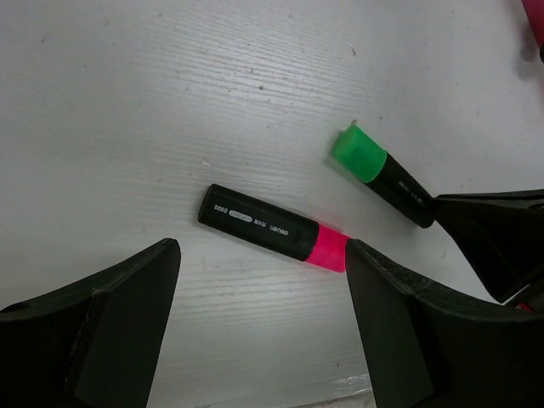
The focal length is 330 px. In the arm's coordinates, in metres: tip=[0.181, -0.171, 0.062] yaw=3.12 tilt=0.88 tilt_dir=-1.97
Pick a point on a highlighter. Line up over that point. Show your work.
Highlighter: pixel (256, 221)
Where the gripper would land: (231, 230)
Offset right in the picture ≈ 0.015 m
Offset up in the picture ≈ 0.004 m
Picture right, in the arm's axes = (cos(yaw), sin(yaw)) = (cos(3.12), sin(3.12)) = (-1.000, 0.022)
Picture up, in the arm's axes = (-sin(yaw), cos(yaw)) = (-0.022, -1.000)
Move = offset right × picture right + offset up × picture up = 0.015 × (-1.000, 0.022) + 0.004 × (-0.022, -1.000) = (-0.015, -0.004) m
Goal = tip + move = (0.181, -0.171) + (-0.015, -0.004) = (0.166, -0.175) m
Length of the move = √((-0.015)² + (-0.004)²) = 0.016 m
Lined up to begin with (within 0.02 m)? 0.016 < 0.02, so yes
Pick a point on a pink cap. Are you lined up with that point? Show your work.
Pink cap: pixel (327, 255)
Where the gripper would land: (231, 230)
Offset right in the picture ≈ 0.063 m
Offset up in the picture ≈ -0.021 m
Picture right, in the arm's axes = (cos(yaw), sin(yaw)) = (cos(3.12), sin(3.12)) = (-1.000, 0.022)
Picture up, in the arm's axes = (-sin(yaw), cos(yaw)) = (-0.022, -1.000)
Move = offset right × picture right + offset up × picture up = 0.063 × (-1.000, 0.022) + (-0.021) × (-0.022, -1.000) = (-0.063, 0.022) m
Goal = tip + move = (0.181, -0.171) + (-0.063, 0.022) = (0.118, -0.149) m
Length of the move = √((-0.063)² + 0.022²) = 0.067 m
Lined up (within 0.02 m)? 0.067 ≥ 0.02, so no
